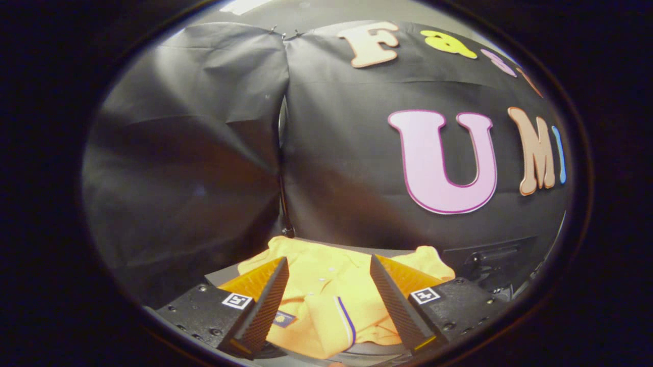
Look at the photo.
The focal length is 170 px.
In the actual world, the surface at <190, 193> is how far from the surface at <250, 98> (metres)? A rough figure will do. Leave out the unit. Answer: 0.32
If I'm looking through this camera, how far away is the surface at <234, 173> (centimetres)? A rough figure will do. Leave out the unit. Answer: 36
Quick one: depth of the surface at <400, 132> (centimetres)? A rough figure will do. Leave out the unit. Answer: 34
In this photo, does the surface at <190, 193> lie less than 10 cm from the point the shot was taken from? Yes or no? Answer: no
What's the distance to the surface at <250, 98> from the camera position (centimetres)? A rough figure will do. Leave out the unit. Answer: 35
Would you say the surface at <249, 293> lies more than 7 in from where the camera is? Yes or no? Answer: no
